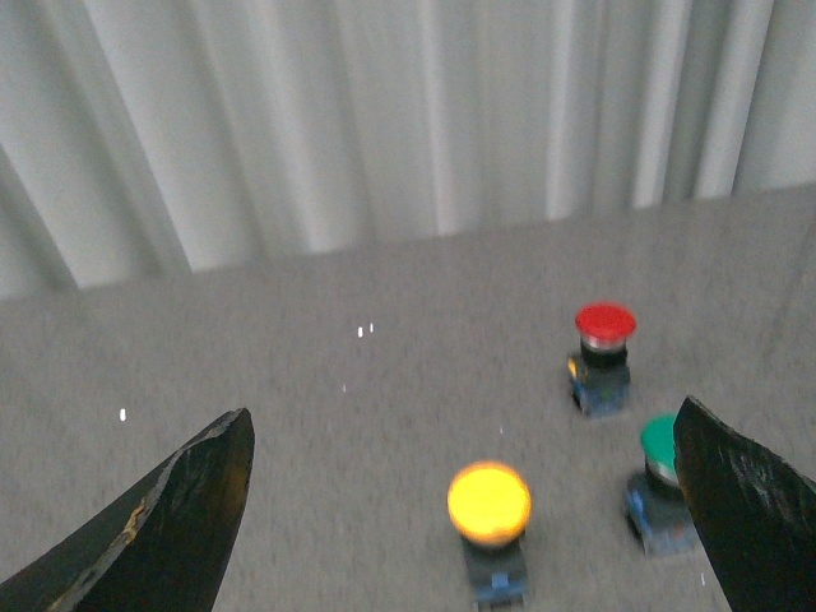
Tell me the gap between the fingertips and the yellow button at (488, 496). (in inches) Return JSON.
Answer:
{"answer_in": 5.9}
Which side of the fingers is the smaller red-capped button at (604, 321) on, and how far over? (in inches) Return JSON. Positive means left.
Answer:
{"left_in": -4.6}
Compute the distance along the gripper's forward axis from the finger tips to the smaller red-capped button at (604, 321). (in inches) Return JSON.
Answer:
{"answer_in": 7.9}
